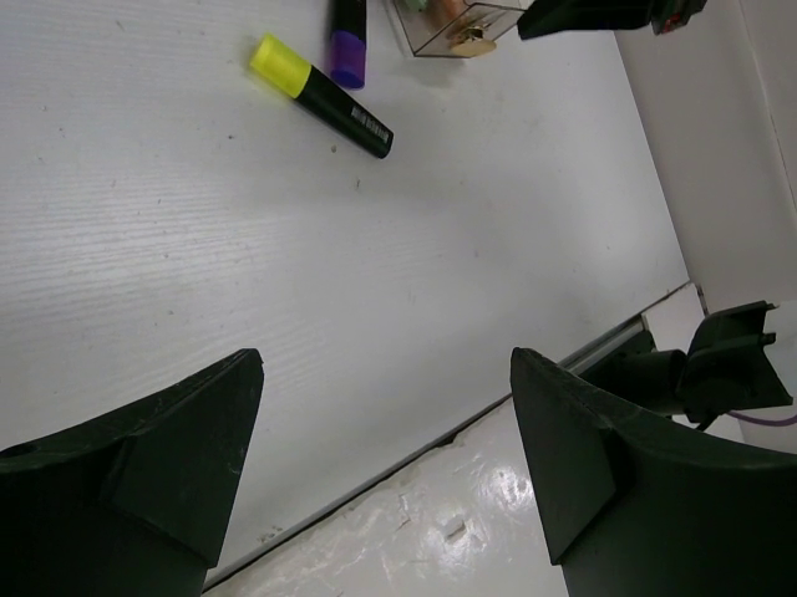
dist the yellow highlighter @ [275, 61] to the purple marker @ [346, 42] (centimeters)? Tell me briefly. A straight line from the yellow highlighter @ [275, 61] to the purple marker @ [346, 42] would be 6.5cm long.
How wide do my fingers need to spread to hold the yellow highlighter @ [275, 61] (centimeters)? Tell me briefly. Width-wise, the yellow highlighter @ [275, 61] comes in at 2.3cm.
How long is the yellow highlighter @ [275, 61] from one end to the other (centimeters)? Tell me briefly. The actual length of the yellow highlighter @ [275, 61] is close to 10.3cm.
